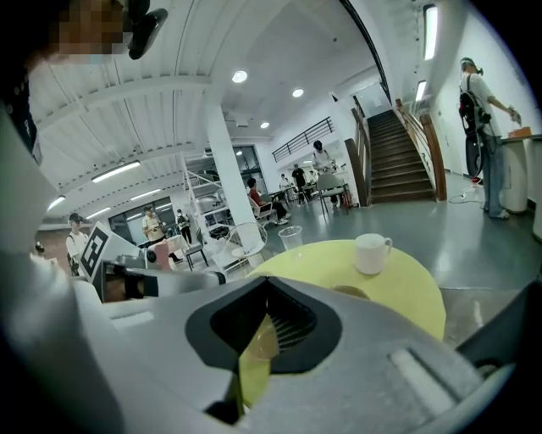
[request] Is the point at (239, 233) at a shallower depth than the point at (240, 102)?
[reply] Yes.
[request] Looking at this photo, is the point at (342, 176) or the point at (304, 269) farther from where the picture was taken?
[reply] The point at (342, 176).
[request] From where this photo was taken, how far away is the point at (340, 189)?
[reply] 2.19 metres.
[request] Which is the more faraway one, the point at (362, 130) or the point at (230, 179)?
[reply] The point at (362, 130).
[request] Taking depth into account, what's the distance between the point at (340, 189) and the point at (304, 269)?
[reply] 2.24 metres.
